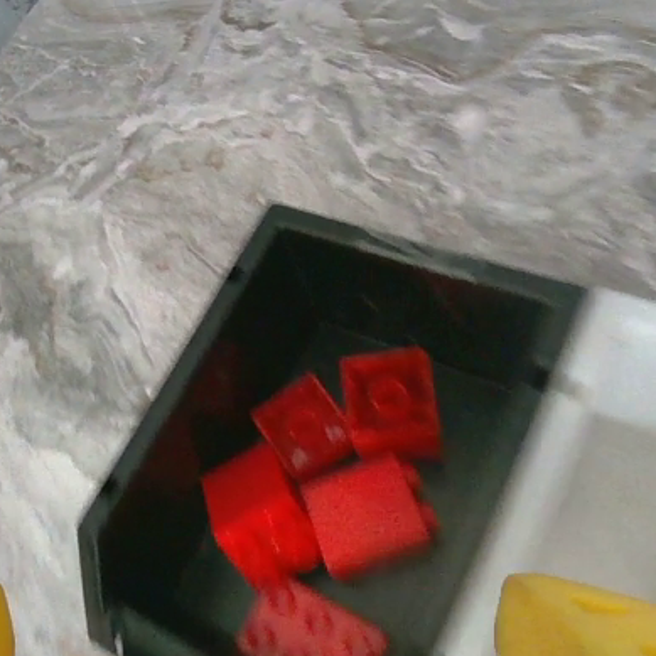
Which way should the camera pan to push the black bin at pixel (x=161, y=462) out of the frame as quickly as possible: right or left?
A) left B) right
B
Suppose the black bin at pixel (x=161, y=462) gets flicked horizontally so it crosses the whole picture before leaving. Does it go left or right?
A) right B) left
A
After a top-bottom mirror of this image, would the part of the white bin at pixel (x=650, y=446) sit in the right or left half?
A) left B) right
B
